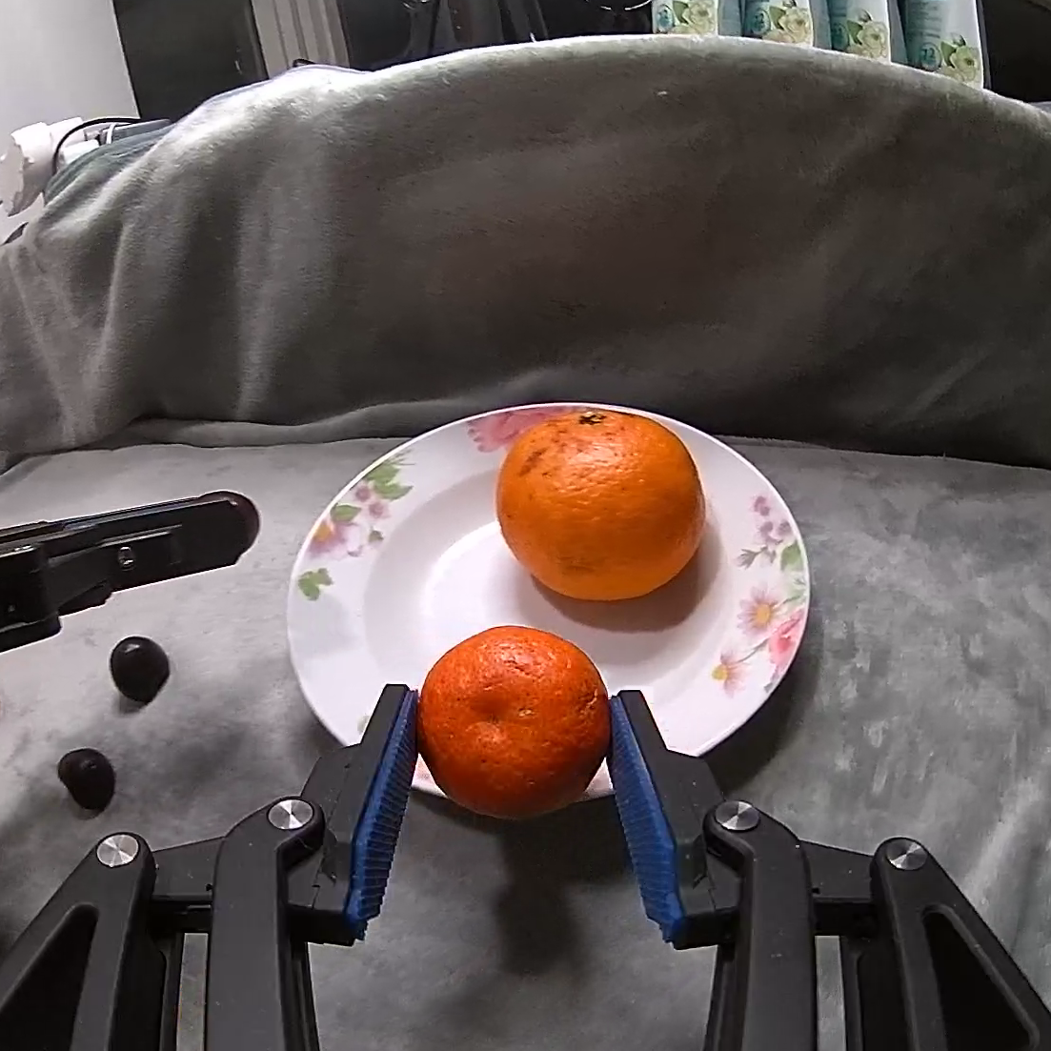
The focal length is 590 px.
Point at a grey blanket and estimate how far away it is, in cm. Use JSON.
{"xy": [721, 234], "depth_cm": 20.9}
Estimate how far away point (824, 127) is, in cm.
16.1
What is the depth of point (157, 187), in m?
0.236
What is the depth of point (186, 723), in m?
0.198
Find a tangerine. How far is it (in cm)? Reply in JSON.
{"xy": [515, 703], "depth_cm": 10.7}
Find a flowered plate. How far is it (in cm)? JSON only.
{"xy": [404, 566], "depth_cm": 22.7}
